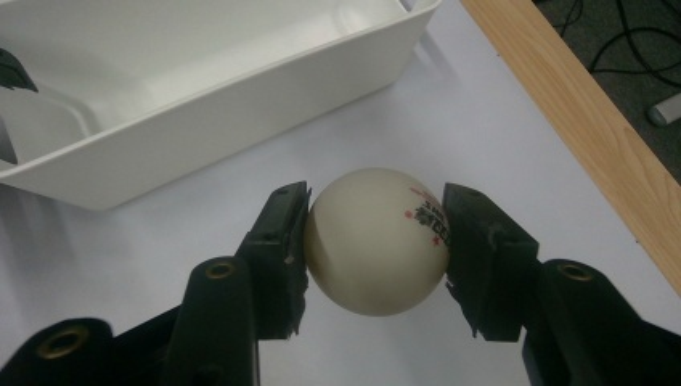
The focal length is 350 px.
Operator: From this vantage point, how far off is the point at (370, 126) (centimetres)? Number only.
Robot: 29.0
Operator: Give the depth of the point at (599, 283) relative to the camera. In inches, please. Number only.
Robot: 2.5
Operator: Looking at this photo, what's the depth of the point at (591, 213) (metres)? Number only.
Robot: 0.294
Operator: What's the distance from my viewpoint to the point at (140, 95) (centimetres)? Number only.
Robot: 27.3
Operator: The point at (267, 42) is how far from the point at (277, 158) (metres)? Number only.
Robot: 0.106
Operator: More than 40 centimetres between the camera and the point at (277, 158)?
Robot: no
